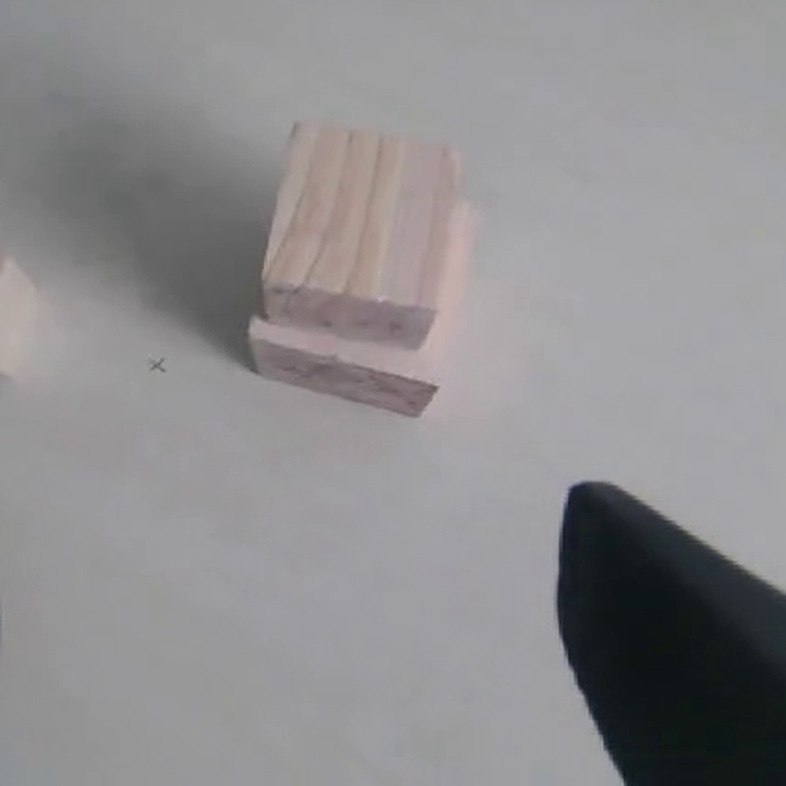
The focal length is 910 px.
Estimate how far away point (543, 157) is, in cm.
45.6
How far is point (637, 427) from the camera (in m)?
0.416
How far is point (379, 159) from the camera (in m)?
0.311
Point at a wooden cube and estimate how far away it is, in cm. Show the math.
Position in the image: (368, 200)
Edge pixels: (343, 337), (381, 136)
Span in pixels = sqrt((381 - 343)^2 + (337 - 136)^2) = 205 px
Physical span: about 7.6 cm
Depth = focal length * physical span / span in pixels = 910 * 7.6 / 205 = 33.7 cm
